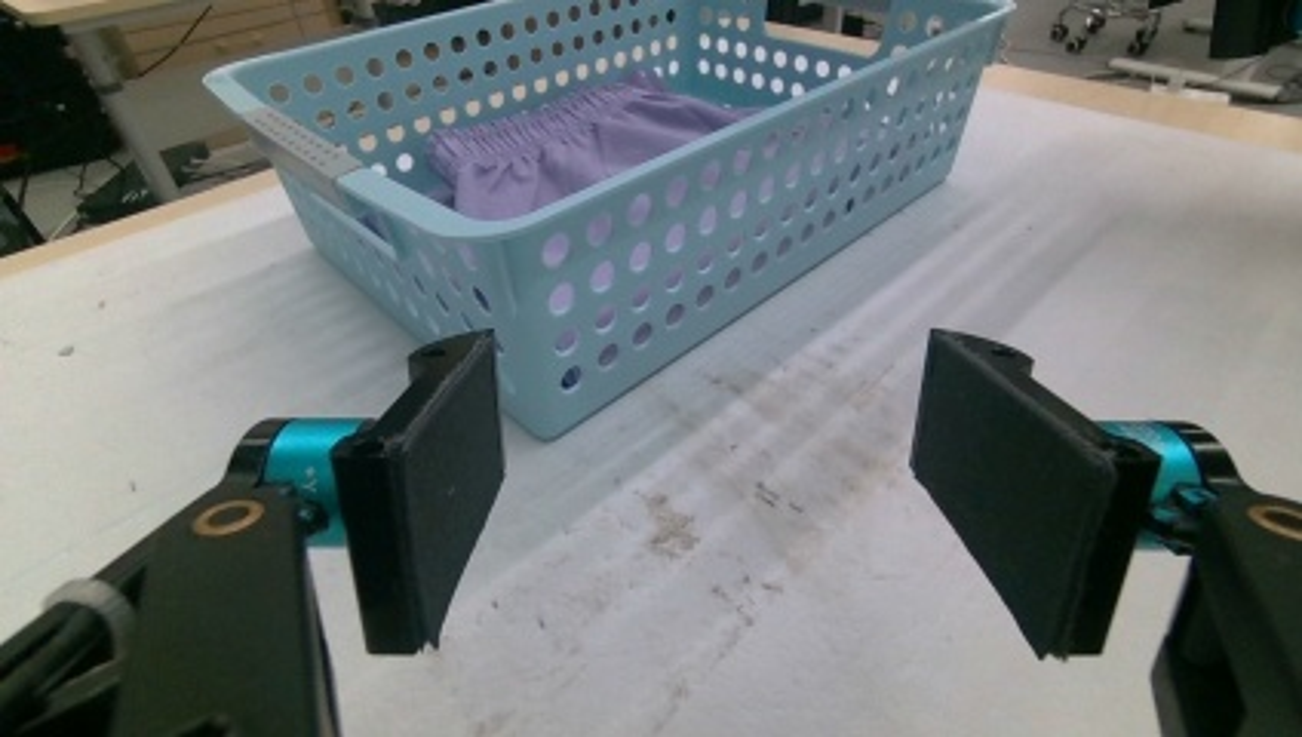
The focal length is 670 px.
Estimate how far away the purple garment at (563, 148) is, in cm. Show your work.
Physical size ≈ 14.3 cm
Edge pixels: (451, 181), (713, 104)
Size in the image = √((713 - 451)² + (181 - 104)²) = 273 px
Depth = focal length · physical size / size in the image = 670 · 14.3 / 273 = 35.1 cm
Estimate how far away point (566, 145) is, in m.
0.34
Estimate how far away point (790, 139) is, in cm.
22.4
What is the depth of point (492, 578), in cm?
18.2
